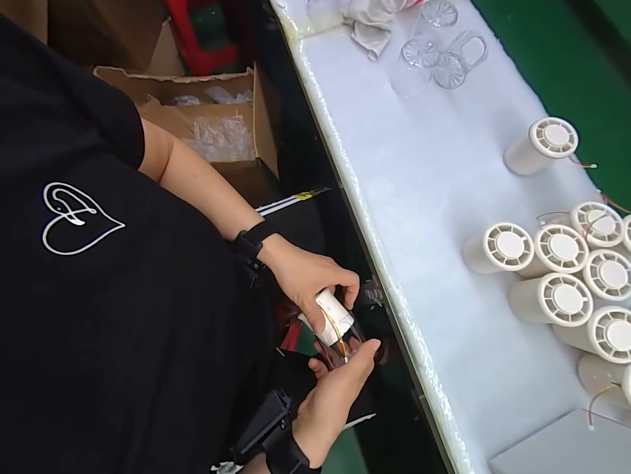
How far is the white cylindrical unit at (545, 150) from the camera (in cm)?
37.0
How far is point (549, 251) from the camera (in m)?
0.304
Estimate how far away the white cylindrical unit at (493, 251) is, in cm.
33.5
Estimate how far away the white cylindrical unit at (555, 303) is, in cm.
32.1
